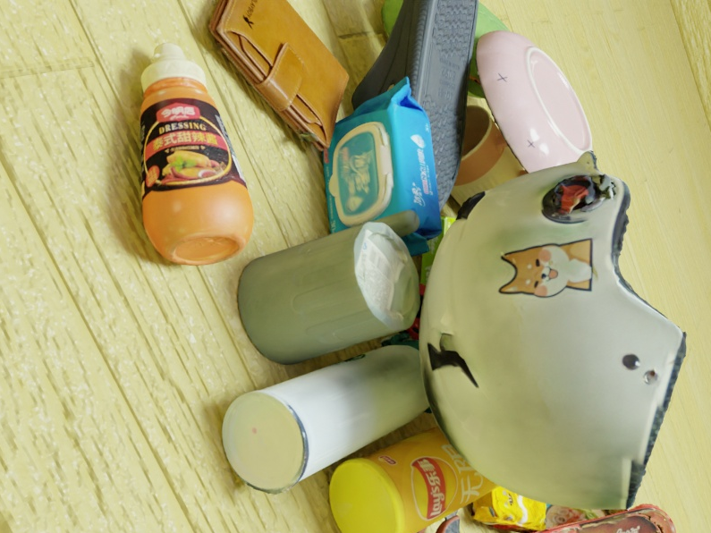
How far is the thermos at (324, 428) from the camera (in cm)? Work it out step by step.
Edges: (225, 456), (424, 387)
Real size across the view ~ 15.8 cm
Apparent size = sqrt((424 - 225)**2 + (456 - 387)**2) = 211 px
Focal length ~ 820 px
Distance from the camera = focal length * real size / apparent size = 820 * 15.8 / 211 = 61.4 cm
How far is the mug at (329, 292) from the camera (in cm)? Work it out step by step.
Edges: (242, 323), (416, 267)
Real size across the view ~ 13.4 cm
Apparent size = sqrt((416 - 242)**2 + (323 - 267)**2) = 183 px
Distance from the camera = focal length * real size / apparent size = 820 * 13.4 / 183 = 60.0 cm
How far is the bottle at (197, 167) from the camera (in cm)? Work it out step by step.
Edges: (178, 46), (181, 265)
Real size across the view ~ 14.0 cm
Apparent size = sqrt((181 - 178)**2 + (265 - 46)**2) = 219 px
Distance from the camera = focal length * real size / apparent size = 820 * 14.0 / 219 = 52.4 cm
